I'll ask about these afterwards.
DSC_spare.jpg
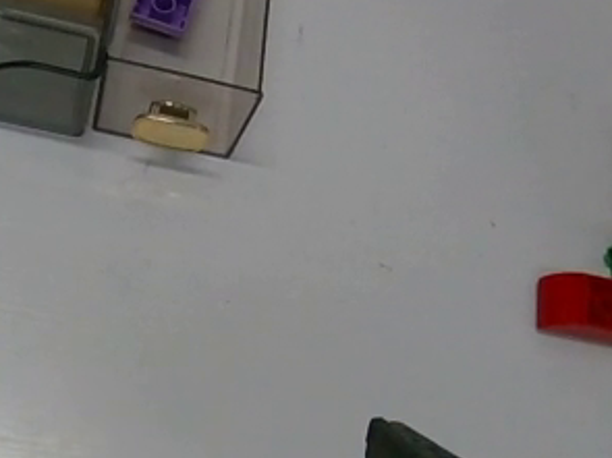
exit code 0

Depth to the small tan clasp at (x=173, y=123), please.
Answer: 0.417 m
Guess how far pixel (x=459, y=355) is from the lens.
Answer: 0.464 m
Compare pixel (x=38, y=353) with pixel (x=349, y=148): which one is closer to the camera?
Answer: pixel (x=38, y=353)
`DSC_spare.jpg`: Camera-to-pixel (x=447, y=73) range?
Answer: 0.541 m
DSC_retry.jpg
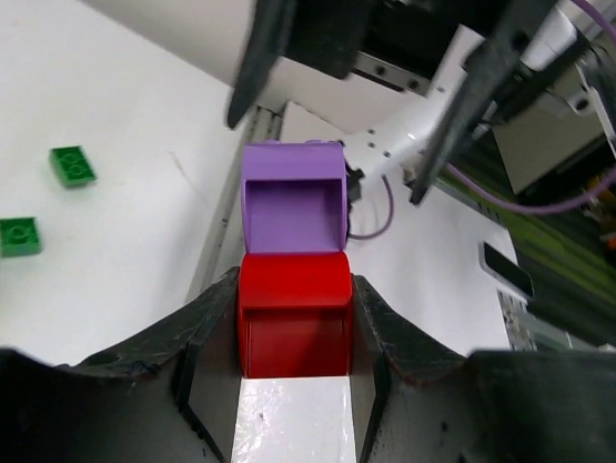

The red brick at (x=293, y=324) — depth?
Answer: 0.127 m
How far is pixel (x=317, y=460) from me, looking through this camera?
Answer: 0.471 m
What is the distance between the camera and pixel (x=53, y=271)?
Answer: 0.433 m
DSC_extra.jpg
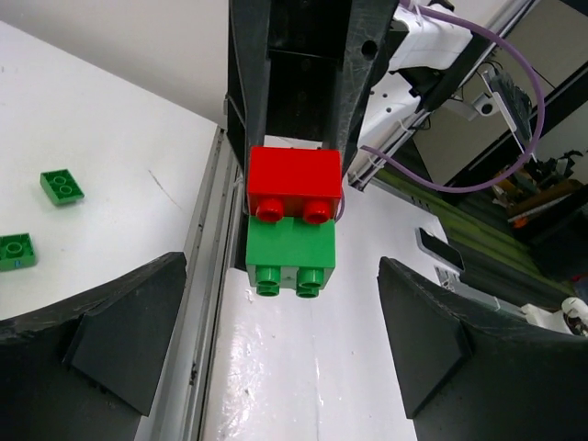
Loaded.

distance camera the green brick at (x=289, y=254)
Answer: 0.131 m
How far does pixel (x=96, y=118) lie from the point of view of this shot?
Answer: 0.580 m
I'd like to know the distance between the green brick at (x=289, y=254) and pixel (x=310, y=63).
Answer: 0.115 m
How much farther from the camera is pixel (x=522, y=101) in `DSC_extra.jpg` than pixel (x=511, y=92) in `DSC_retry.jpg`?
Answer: 0.291 m
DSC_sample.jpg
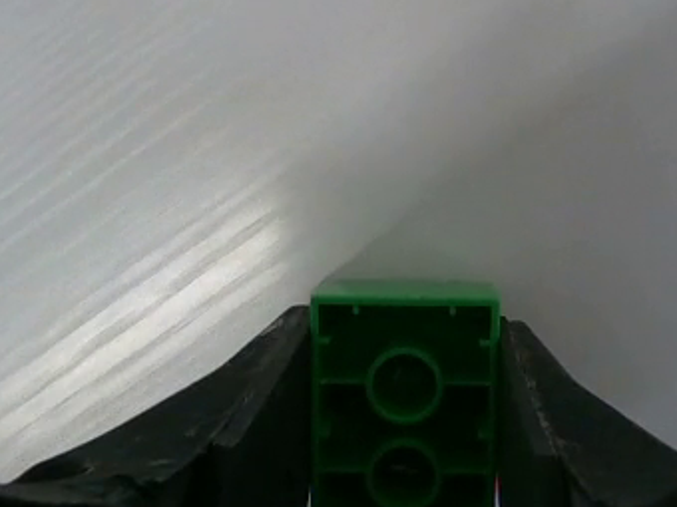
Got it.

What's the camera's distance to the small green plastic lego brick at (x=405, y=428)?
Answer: 0.131 m
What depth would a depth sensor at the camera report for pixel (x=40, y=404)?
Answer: 0.160 m
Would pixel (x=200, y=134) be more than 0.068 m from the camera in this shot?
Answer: yes
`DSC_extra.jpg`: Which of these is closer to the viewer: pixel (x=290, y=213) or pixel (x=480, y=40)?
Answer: pixel (x=290, y=213)
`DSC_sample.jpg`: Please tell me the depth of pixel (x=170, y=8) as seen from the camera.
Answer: 0.148 m
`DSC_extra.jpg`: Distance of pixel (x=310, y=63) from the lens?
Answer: 0.193 m
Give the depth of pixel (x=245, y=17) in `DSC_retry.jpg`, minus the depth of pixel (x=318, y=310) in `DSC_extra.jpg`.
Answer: 0.131 m
